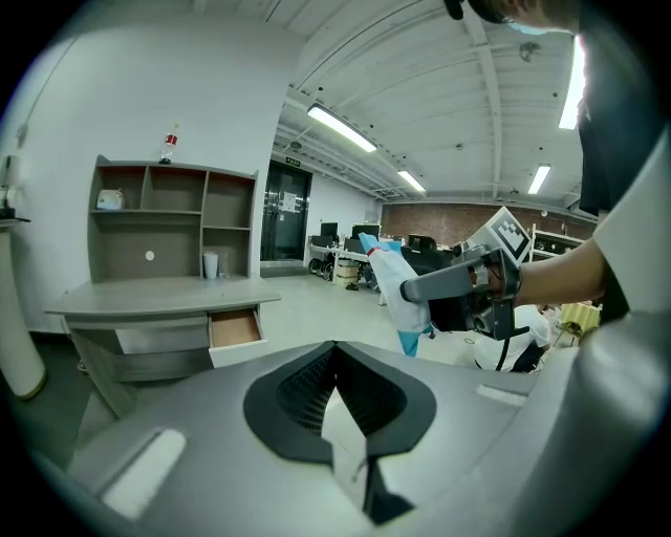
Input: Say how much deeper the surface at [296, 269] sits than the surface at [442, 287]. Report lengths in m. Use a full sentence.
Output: Along the optical axis, the surface at [296, 269] is offset behind the surface at [442, 287] by 3.60m.
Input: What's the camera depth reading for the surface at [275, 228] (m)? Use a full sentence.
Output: The depth of the surface at [275, 228] is 3.66m.
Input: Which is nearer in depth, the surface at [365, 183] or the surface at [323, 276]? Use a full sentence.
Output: In the depth comparison of the surface at [365, 183] and the surface at [323, 276], the closer one is the surface at [323, 276].
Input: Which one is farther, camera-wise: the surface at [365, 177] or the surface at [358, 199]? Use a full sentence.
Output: Between the surface at [365, 177] and the surface at [358, 199], the object deeper in the scene is the surface at [358, 199].
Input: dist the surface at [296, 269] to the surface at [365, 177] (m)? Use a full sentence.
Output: The segment joining the surface at [296, 269] and the surface at [365, 177] has a length of 3.21m.
